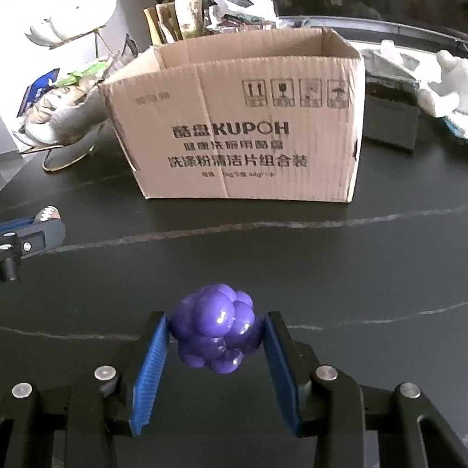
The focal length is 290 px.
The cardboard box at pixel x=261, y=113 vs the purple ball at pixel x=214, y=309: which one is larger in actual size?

cardboard box

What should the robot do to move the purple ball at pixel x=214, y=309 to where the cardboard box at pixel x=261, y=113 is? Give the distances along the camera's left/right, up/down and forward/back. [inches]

right: 1.5, up: 5.1, forward: 4.6

